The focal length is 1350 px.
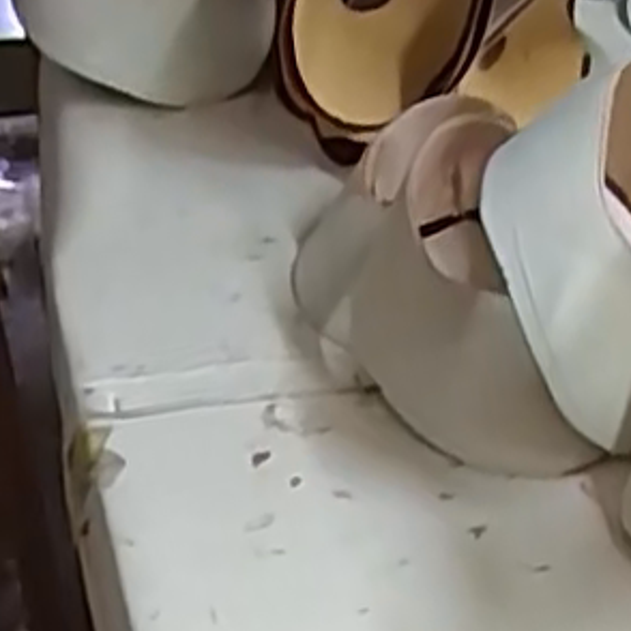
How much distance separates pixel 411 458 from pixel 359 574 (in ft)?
0.224

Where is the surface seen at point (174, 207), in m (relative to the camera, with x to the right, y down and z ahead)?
(-0.077, -0.060, 0.745)

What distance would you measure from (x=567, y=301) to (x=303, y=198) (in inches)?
8.77

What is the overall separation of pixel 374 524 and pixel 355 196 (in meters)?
0.212

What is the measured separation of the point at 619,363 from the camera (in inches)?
21.72

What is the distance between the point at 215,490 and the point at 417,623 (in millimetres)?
103

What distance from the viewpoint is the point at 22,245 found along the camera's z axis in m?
2.073

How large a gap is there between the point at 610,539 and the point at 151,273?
0.275 meters

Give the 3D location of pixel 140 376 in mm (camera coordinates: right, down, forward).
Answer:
(-78, 27, 613)

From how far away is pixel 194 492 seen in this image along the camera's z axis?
1.799ft

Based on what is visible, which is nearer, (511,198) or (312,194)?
(511,198)

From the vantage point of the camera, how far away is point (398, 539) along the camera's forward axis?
0.529 meters

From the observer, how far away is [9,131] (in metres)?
2.360

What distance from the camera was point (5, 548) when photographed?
60.82 inches

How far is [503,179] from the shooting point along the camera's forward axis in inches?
22.24

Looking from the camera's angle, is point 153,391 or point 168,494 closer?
point 168,494

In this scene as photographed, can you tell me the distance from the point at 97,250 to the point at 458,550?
0.905 ft

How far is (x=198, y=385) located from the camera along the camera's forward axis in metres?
0.610

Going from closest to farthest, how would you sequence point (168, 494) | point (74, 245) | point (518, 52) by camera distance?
point (168, 494) → point (74, 245) → point (518, 52)

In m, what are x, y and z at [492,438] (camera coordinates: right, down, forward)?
(0.074, 0.051, 0.563)

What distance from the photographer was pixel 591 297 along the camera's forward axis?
0.551m

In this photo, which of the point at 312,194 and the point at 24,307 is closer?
the point at 312,194

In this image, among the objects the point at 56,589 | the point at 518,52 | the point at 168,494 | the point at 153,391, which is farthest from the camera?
the point at 56,589
